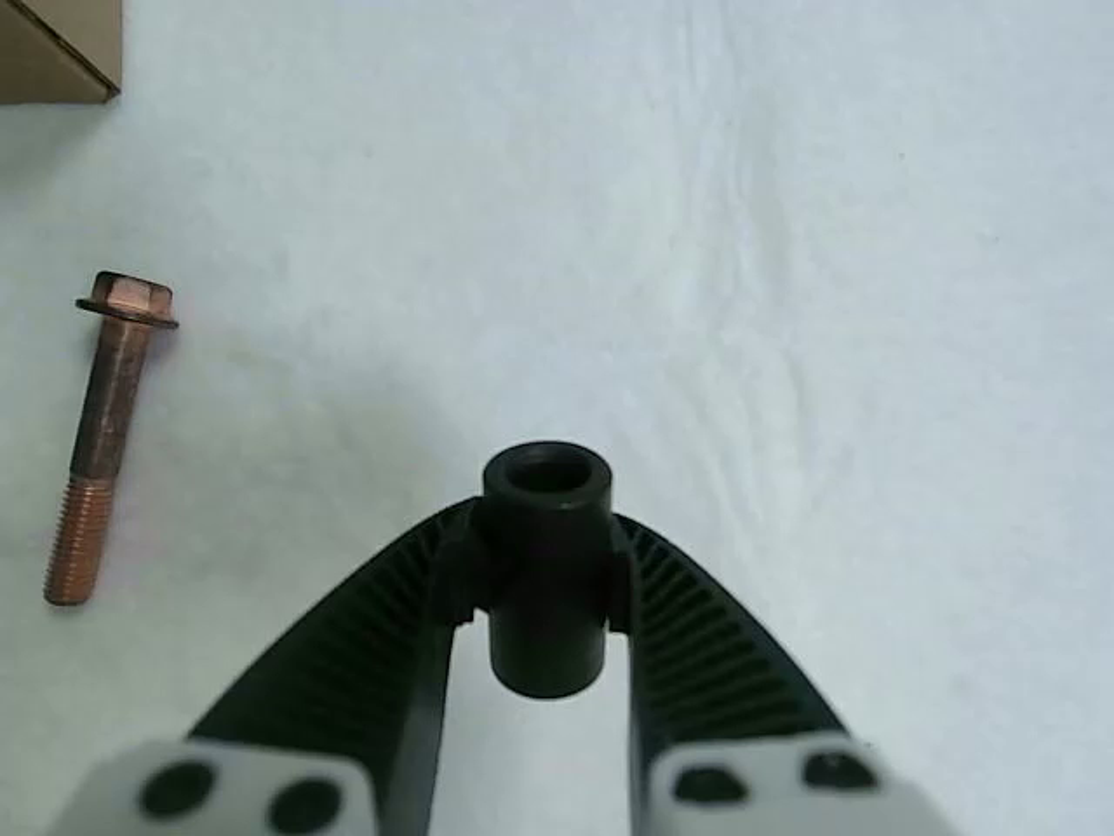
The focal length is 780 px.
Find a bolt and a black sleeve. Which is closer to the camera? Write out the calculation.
Bolt: at (108, 436), depth ≈ 17.6 cm
Black sleeve: at (547, 566), depth ≈ 12.2 cm
Depths: 12.2 < 17.6
Closer: black sleeve
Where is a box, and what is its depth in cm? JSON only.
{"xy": [53, 42], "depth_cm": 16.3}
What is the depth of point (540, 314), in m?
0.18
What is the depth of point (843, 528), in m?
0.18
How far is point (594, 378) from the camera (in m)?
0.18
